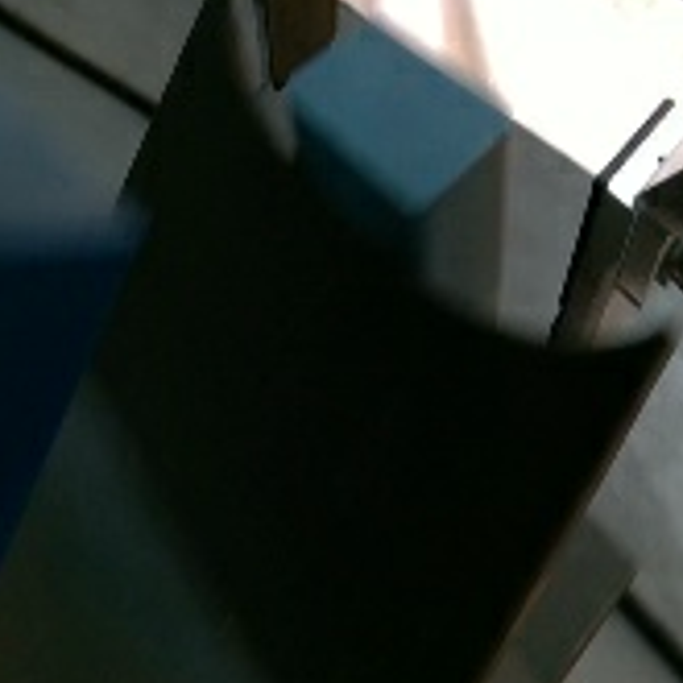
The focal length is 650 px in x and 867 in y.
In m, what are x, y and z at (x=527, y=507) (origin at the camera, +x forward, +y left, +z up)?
(0.097, -0.028, -0.019)

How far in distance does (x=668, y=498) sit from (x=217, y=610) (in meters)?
0.267

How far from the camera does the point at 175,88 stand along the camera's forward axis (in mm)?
155

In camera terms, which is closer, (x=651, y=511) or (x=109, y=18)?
(x=651, y=511)

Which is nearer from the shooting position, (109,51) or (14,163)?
(14,163)

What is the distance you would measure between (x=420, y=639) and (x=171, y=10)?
43.5cm

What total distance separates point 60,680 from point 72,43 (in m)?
0.366

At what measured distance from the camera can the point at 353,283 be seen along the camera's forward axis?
119mm

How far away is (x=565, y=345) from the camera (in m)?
0.096

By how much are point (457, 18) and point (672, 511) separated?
0.480 metres

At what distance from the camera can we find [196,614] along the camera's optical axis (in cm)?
11.8

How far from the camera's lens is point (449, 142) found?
0.114 meters

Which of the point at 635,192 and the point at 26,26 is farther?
the point at 26,26

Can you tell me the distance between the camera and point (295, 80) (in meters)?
0.130

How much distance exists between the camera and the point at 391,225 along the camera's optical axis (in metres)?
0.113

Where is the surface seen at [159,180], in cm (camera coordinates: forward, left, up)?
(15.4, 4.3, 2.9)

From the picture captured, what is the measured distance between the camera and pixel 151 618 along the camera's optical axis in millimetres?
111

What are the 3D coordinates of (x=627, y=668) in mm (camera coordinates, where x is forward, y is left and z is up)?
(241, -108, -93)

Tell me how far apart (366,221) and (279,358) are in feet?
0.086

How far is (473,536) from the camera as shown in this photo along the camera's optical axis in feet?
0.331

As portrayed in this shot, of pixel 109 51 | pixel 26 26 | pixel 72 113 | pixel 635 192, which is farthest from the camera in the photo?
pixel 109 51

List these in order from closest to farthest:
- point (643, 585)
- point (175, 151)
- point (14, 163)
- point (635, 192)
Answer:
1. point (635, 192)
2. point (175, 151)
3. point (14, 163)
4. point (643, 585)

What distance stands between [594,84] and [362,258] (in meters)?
0.557
